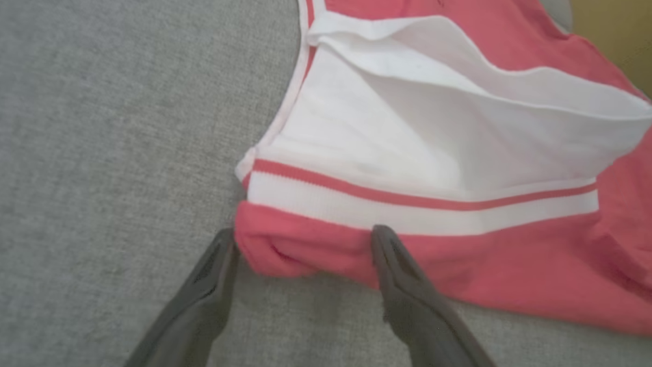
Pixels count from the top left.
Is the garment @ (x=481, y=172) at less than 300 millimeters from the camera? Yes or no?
yes
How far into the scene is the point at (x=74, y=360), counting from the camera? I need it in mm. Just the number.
76
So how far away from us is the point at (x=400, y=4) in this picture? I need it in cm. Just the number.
19
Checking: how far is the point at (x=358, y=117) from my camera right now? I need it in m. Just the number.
0.14
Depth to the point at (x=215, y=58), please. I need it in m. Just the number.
0.13
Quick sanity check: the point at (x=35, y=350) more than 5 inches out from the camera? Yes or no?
no
